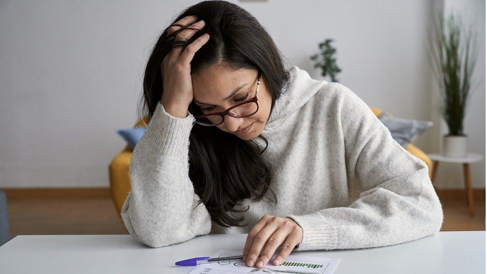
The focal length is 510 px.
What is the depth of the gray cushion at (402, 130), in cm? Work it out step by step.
Edge pixels: (377, 116), (433, 125)
Actual span parallel to the image plane ≈ 37.0 cm
Span in the image = √((433 - 377)² + (125 - 116)²) = 57 px
Depth = focal length × actual span / span in the image = 510 × 37.0 / 57 = 331.1 cm
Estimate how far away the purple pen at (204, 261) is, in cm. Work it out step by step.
Edge pixels: (175, 264), (241, 255)
Actual span parallel to the image plane ≈ 13.1 cm
Span in the image = √((241 - 175)² + (264 - 255)²) = 67 px
Depth = focal length × actual span / span in the image = 510 × 13.1 / 67 = 99.7 cm
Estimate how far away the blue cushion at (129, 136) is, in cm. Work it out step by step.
Edge pixels: (116, 131), (145, 130)
Actual span parallel to the image plane ≈ 18.6 cm
Span in the image = √((145 - 116)² + (131 - 130)²) = 29 px
Depth = focal length × actual span / span in the image = 510 × 18.6 / 29 = 327.1 cm
